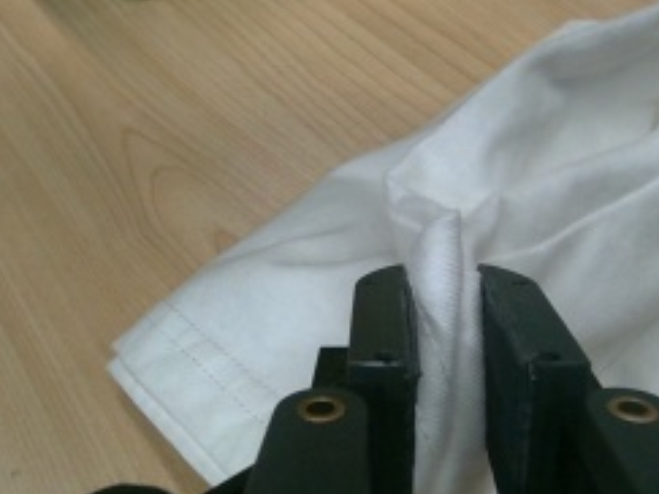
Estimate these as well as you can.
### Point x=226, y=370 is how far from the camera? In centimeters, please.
17.8

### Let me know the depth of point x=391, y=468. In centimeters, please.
7.7

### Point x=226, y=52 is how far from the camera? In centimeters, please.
27.4

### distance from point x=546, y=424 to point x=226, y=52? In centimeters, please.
24.1

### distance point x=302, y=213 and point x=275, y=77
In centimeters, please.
8.0

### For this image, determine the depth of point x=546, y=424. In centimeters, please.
7.1

